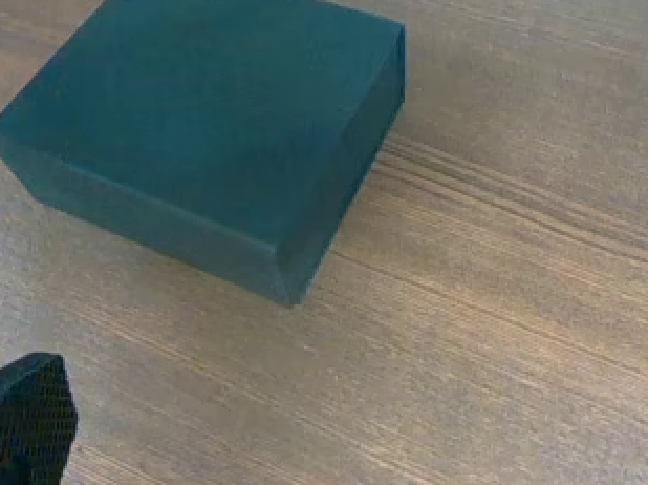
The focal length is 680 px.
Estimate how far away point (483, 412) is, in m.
0.396
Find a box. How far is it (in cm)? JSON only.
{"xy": [191, 127], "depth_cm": 41.0}
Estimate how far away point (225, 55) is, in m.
0.442
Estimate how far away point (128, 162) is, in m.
0.395
